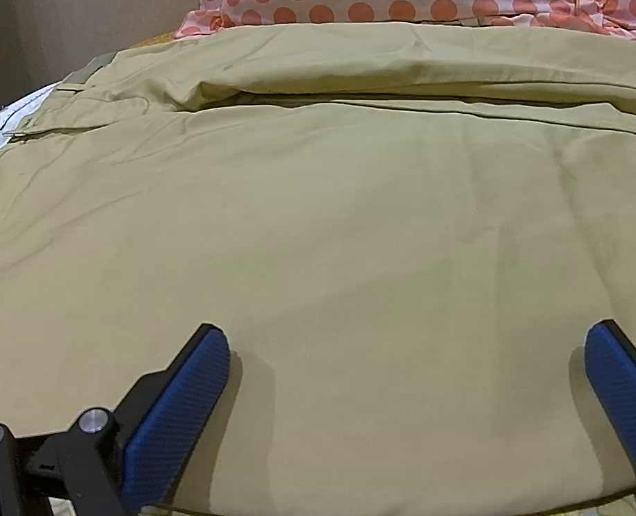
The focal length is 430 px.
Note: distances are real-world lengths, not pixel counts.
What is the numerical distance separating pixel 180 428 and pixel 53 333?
8.0 centimetres

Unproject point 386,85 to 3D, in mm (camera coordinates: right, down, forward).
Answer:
(37, -99, 231)

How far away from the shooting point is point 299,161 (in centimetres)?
19.9

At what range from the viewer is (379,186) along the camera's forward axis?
17.5cm

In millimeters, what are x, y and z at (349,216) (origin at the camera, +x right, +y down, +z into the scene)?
(12, -16, 164)

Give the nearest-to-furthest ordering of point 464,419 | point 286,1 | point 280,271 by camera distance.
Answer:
1. point 464,419
2. point 280,271
3. point 286,1

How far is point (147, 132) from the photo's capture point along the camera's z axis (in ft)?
0.797

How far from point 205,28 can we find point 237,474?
53.8 cm

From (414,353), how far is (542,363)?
36 mm

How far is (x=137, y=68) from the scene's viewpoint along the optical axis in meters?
0.371

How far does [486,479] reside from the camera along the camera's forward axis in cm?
8.4

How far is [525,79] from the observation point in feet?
0.694

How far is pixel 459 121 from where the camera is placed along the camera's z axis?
8.12 inches

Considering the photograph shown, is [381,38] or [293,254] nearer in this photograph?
[293,254]

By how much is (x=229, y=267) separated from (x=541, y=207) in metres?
0.119

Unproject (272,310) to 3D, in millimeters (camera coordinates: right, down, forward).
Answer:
(-14, 16, 133)

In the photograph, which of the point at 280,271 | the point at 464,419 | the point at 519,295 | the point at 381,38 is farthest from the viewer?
the point at 381,38

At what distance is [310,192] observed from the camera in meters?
0.179

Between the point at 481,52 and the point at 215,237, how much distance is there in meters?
0.243

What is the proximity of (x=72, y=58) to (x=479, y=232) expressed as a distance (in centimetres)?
80.6

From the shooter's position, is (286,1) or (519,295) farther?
(286,1)

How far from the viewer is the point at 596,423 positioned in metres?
0.085

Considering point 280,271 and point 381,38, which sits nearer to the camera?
point 280,271
